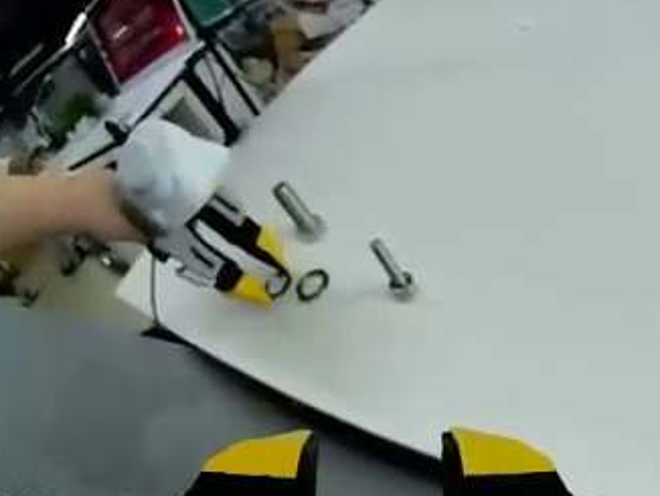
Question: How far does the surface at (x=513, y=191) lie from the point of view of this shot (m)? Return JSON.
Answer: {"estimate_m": 0.347}

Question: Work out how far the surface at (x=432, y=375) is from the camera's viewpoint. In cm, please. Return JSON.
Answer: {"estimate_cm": 27.6}

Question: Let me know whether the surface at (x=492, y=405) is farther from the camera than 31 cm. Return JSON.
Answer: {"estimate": false}

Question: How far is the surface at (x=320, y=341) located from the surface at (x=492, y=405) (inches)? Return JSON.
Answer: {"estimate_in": 6.1}

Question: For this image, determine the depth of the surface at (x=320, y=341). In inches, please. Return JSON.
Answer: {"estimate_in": 13.7}

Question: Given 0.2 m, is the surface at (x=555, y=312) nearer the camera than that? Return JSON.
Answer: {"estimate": false}

